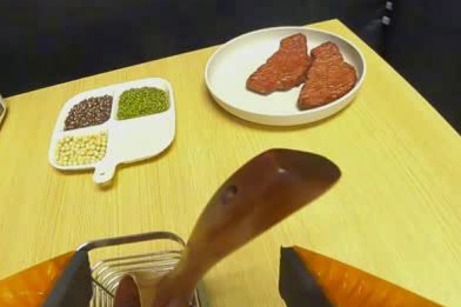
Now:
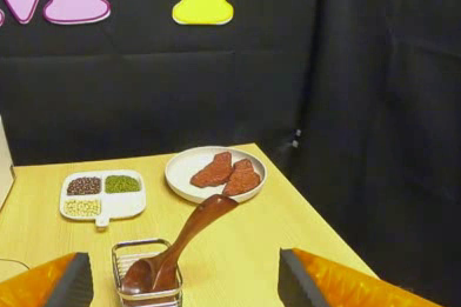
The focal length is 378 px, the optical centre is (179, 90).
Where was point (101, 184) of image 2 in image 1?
[113, 105]
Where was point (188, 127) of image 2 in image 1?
[243, 11]
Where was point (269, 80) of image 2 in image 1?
out of view
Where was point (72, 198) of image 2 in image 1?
[69, 134]
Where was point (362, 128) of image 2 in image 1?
out of view
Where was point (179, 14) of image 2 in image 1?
out of view
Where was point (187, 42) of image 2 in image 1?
out of view
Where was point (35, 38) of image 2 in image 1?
out of view
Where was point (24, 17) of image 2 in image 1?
out of view
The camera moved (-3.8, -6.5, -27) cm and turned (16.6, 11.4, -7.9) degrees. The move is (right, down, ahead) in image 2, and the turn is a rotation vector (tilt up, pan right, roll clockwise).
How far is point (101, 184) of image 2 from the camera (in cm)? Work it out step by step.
Match in image 1: (113, 105)
Lens distortion: too large to triangulate
Depth ≈ 70.5 cm
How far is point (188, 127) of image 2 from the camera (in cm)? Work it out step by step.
Match in image 1: (243, 11)
Lens distortion: too large to triangulate
Depth ≈ 99.3 cm
